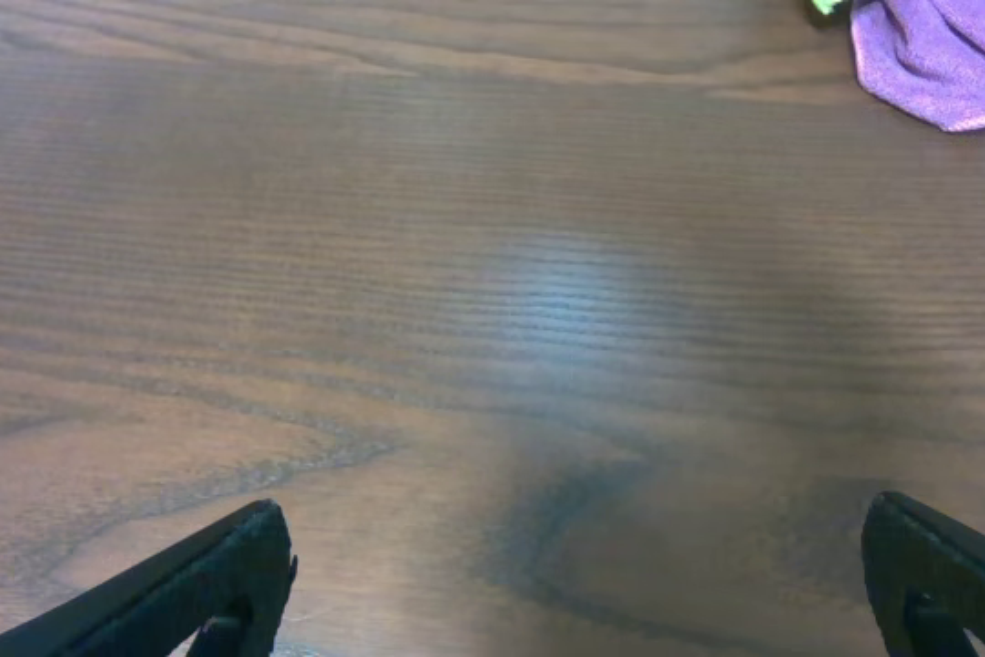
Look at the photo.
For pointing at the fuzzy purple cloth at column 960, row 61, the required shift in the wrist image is up.
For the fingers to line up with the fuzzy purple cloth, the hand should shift 181 millimetres to the right.
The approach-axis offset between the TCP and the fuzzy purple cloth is 226 millimetres.
